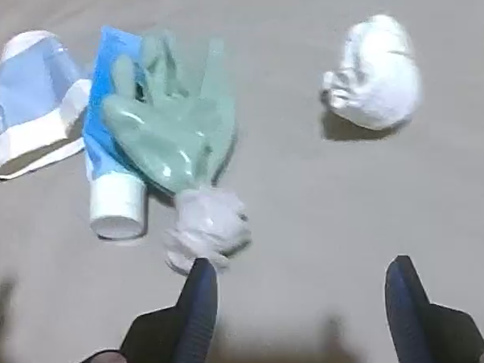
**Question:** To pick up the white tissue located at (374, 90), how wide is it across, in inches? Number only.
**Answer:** 1.7

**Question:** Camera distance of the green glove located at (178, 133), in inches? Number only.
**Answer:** 8.6

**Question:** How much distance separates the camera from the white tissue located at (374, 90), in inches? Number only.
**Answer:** 8.8

